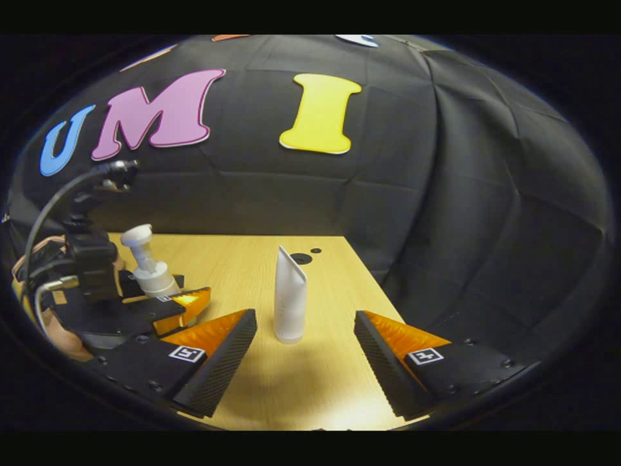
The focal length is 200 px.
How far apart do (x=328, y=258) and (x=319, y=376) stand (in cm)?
29.0

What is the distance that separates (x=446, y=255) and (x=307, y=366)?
0.54 metres

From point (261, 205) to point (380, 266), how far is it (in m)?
0.49

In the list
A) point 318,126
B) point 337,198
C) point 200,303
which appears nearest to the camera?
point 200,303

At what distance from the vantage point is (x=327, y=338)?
218mm

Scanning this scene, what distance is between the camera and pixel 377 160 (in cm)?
44.4

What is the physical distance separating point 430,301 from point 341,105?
69.5 centimetres

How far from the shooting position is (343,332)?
229mm

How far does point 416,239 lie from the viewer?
1.950 ft

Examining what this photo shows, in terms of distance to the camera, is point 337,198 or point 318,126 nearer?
point 318,126

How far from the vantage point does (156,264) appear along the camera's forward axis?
168 millimetres

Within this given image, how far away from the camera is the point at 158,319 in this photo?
11.2 cm

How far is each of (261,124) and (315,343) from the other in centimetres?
45.4

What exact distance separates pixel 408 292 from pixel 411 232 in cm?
24.3

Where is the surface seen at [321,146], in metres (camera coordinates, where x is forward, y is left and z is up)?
(0.400, -0.025, 0.222)

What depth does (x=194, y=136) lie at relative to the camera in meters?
0.31

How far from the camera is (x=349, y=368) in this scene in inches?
6.73

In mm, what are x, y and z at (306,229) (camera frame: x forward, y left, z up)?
(533, 10, 11)

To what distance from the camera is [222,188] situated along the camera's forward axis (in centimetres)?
41.2

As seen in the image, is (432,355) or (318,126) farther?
(318,126)

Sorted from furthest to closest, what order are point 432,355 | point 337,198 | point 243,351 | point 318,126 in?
point 337,198 → point 318,126 → point 243,351 → point 432,355

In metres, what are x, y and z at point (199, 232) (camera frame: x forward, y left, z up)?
(0.466, 0.298, 0.009)

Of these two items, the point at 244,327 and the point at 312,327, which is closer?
the point at 244,327
